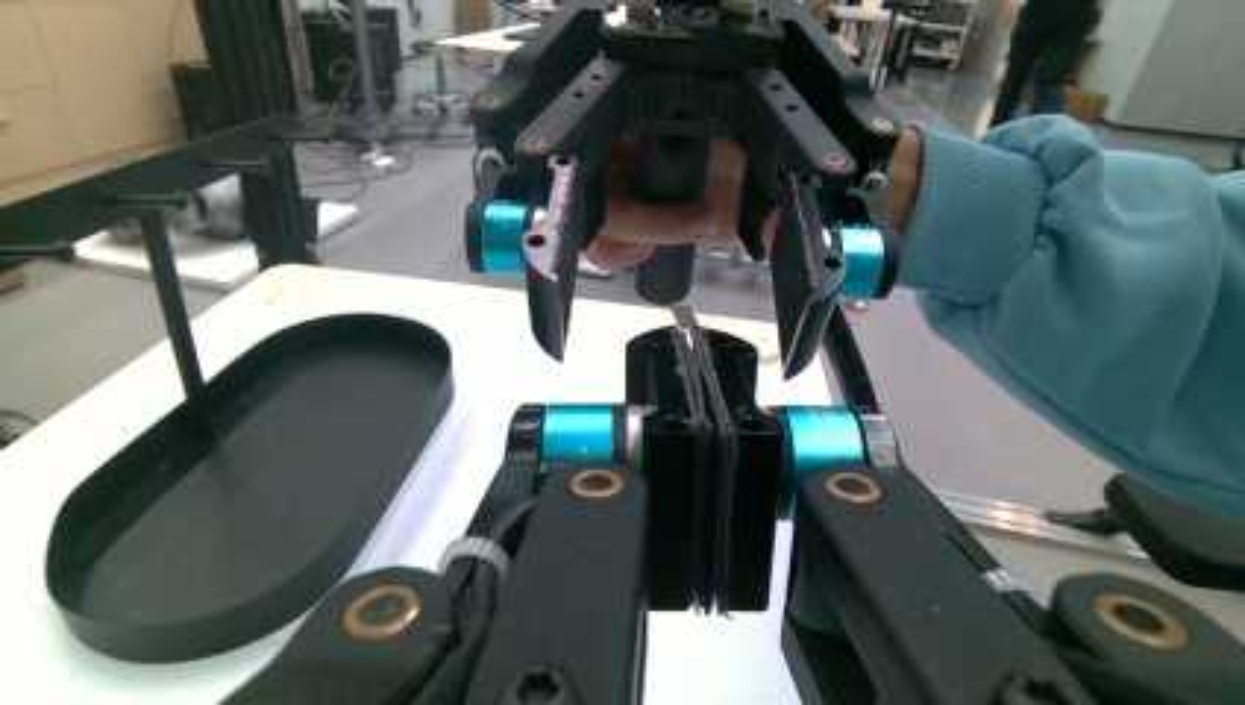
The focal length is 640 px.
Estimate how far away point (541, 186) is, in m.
0.15
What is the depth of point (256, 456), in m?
0.42
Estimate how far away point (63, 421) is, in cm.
45.9
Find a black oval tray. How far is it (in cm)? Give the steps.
Position in the image: (209, 533)
Edge pixels: (80, 635), (448, 344)
Size in the image = sqrt((448 - 80)**2 + (635 - 344)**2) = 469 px
True size ~ 28.1 cm
Distance = focal length * true size / size in the image = 640 * 28.1 / 469 = 38.3 cm
